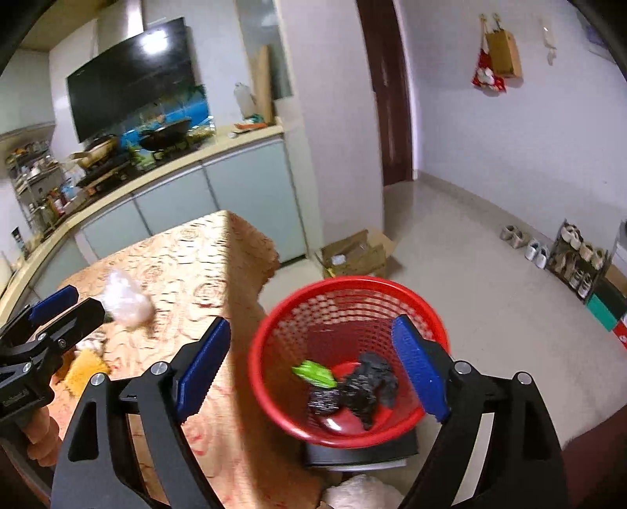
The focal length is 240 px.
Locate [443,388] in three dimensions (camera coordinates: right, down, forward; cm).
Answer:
(4.4, 4.4, 6.3)

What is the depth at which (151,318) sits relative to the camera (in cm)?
29.8

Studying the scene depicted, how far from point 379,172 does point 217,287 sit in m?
0.890

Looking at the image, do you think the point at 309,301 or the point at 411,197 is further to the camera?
the point at 411,197

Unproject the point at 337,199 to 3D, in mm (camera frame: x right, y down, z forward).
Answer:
(107, -242, 982)

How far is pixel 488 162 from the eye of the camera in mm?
1360

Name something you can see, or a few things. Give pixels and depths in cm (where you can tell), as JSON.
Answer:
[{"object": "clear plastic wad", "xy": [125, 298]}, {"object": "green scrap", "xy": [316, 374], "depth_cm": 31.6}, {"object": "red mesh basket", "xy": [349, 298]}, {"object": "dark stool", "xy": [361, 450]}, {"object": "shoe rack", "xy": [576, 255]}]

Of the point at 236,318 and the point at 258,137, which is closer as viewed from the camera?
the point at 236,318

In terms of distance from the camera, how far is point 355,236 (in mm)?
1112

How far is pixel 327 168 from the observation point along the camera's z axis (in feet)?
2.921

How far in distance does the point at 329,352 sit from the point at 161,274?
32.9cm

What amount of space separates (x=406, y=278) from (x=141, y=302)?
118.1 cm

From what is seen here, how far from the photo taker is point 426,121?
1744 mm

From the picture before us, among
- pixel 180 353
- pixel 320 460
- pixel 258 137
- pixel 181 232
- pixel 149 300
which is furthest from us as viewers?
pixel 258 137

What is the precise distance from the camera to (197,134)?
1254 millimetres

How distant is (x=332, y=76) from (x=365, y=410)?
960 mm

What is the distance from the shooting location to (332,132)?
815mm

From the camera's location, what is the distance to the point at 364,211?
1073mm
